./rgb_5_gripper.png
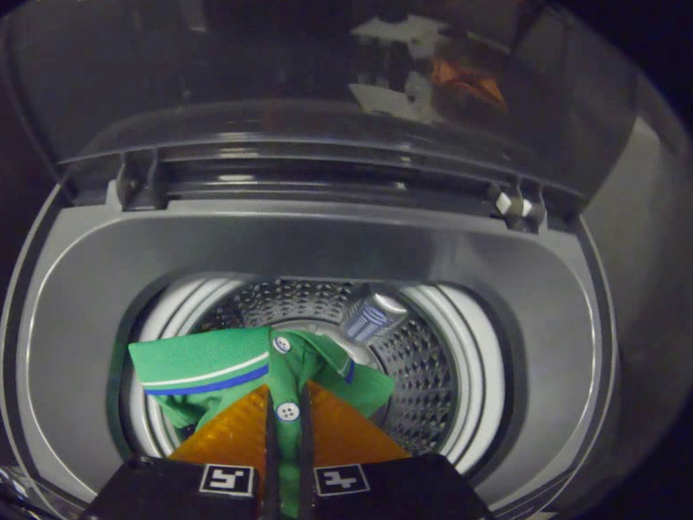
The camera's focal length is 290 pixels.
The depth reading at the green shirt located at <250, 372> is 130 mm.
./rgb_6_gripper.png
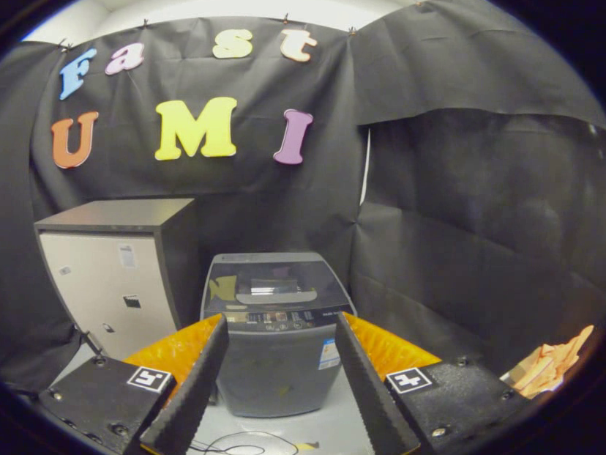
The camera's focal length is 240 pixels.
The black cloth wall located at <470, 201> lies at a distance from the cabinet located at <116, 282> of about 988 mm.
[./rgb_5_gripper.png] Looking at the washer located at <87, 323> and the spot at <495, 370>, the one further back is the spot at <495, 370>.
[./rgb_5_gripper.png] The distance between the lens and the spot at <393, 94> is 119 mm.
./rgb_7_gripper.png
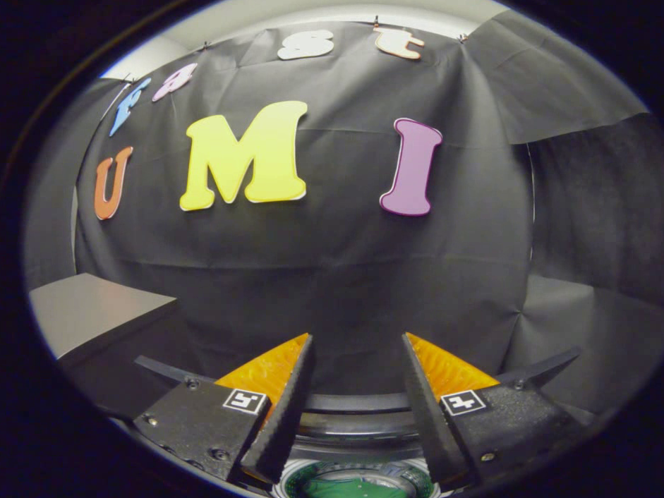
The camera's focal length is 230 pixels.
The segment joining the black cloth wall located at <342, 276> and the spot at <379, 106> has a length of 533 mm.
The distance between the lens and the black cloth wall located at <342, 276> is 577 mm.
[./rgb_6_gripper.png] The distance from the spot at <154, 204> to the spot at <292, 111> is 754 mm.
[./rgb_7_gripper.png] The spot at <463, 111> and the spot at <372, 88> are 276 mm apart.
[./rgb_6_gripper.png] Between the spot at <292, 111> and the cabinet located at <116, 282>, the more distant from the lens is the spot at <292, 111>.
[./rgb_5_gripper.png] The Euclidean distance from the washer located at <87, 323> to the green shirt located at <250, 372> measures 111 mm.
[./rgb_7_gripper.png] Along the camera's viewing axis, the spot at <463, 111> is 460 mm out.
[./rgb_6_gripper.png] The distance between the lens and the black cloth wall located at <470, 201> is 600 mm.
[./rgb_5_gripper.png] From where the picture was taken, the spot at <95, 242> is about 115 mm away.
